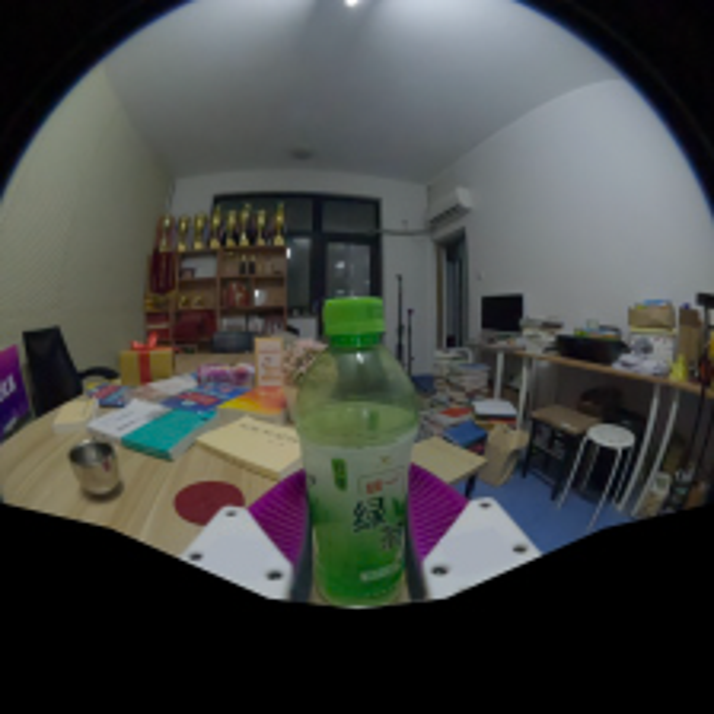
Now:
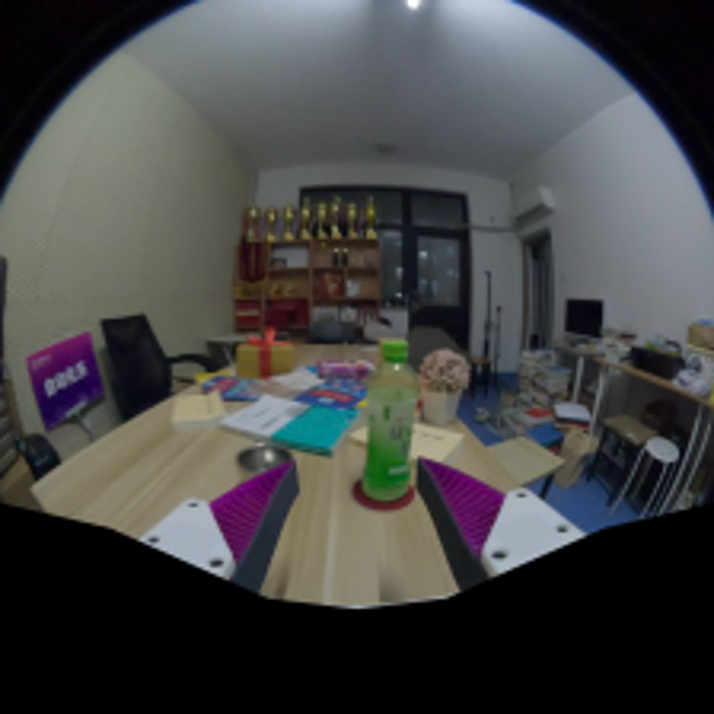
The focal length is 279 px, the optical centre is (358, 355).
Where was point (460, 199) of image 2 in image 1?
[373, 204]
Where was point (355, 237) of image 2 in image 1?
[262, 244]
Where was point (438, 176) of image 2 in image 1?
[352, 182]
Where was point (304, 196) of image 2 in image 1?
[217, 203]
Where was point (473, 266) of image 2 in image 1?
[384, 270]
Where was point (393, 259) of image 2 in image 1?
[302, 266]
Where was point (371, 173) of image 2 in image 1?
[284, 180]
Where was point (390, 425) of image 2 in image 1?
moved
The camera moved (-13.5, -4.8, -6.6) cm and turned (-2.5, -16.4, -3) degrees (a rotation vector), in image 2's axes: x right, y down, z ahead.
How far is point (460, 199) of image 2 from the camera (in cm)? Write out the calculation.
Same point in image 1: (373, 204)
Lens distortion: too large to triangulate
Depth: about 322.3 cm
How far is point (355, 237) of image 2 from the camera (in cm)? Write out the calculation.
Same point in image 1: (262, 244)
Lens distortion: too large to triangulate
Depth: about 305.0 cm
